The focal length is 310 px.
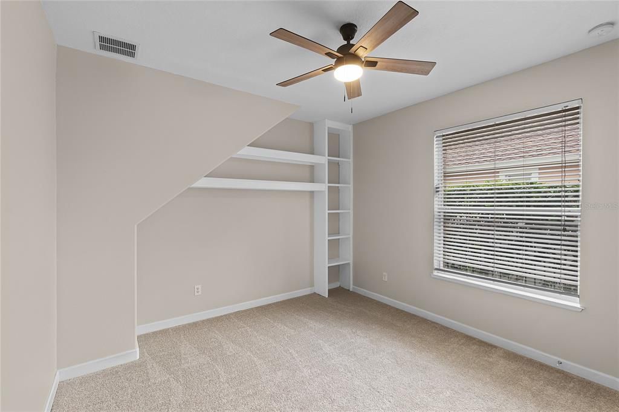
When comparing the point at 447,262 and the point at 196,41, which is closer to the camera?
the point at 196,41

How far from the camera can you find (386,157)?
13.3 feet

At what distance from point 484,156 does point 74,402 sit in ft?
12.8

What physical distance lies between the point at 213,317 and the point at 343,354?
63.3 inches

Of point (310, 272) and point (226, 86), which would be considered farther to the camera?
point (310, 272)

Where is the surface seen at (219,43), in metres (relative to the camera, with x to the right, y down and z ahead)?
(-0.67, -1.21, 2.31)

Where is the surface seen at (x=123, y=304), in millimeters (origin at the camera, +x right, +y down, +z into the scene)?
(-1550, 816, 2588)

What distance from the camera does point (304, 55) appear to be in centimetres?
251

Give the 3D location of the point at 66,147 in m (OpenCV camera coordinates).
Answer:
(-1.84, -0.45, 2.36)

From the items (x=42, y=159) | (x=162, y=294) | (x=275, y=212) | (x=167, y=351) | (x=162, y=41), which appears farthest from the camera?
(x=275, y=212)

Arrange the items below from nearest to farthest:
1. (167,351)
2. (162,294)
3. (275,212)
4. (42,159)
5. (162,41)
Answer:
1. (42,159)
2. (162,41)
3. (167,351)
4. (162,294)
5. (275,212)

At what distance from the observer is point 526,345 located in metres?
2.72

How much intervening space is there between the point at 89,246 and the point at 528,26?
3.57 m

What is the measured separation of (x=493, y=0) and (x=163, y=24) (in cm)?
207

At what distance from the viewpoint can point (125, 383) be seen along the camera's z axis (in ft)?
7.60

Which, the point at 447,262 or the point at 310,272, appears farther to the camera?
the point at 310,272

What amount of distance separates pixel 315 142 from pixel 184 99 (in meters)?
1.99

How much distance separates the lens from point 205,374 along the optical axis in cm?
245

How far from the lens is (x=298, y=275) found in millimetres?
4355

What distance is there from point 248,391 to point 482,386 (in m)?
1.71

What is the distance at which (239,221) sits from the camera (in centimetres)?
381

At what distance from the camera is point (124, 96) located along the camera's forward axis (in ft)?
8.54

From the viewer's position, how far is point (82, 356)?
2.43 meters
